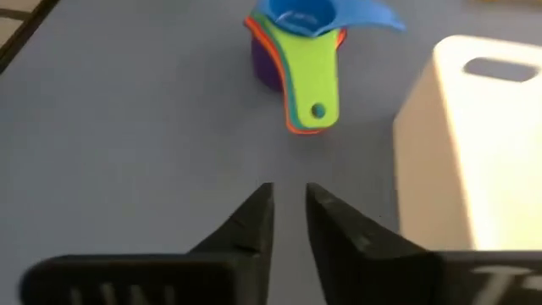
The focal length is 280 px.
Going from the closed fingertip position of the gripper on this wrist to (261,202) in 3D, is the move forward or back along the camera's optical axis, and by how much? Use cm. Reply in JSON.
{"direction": "back", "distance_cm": 2.2}

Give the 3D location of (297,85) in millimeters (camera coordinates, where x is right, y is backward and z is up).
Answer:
(23, -200, 50)

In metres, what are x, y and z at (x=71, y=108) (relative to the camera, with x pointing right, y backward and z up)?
(-0.177, -0.251, 0.043)

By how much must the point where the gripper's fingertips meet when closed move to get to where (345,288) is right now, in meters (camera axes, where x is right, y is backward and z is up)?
(0.009, 0.042, -0.014)

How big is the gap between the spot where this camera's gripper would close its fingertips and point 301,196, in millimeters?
117

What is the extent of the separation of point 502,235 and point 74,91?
38.9 cm

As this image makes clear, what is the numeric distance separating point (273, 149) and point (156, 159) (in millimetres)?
99

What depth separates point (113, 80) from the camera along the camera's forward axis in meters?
0.27

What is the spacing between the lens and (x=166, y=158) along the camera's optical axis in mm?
233

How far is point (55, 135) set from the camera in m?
0.24

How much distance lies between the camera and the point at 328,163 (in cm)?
24.0

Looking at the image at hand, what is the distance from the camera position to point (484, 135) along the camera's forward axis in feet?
0.85

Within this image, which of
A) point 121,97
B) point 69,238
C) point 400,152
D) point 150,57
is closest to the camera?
point 69,238

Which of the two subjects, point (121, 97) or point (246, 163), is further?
point (121, 97)

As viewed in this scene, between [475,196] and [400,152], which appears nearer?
[475,196]

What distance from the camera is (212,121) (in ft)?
0.83

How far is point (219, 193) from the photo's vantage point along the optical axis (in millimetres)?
221

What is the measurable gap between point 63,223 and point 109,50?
0.592 feet

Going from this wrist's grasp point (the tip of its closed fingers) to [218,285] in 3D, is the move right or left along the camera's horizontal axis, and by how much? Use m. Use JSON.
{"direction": "left", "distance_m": 0.017}

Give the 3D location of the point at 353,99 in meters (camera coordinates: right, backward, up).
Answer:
(0.088, -0.276, 0.055)

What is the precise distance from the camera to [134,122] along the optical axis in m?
0.25

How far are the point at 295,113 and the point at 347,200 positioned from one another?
0.08 m

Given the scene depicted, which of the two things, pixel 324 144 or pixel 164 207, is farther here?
pixel 324 144

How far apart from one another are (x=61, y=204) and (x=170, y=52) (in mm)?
175

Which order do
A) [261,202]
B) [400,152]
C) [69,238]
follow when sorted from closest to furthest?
[261,202] < [69,238] < [400,152]

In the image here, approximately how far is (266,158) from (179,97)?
0.10m

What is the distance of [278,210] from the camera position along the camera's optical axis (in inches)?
8.55
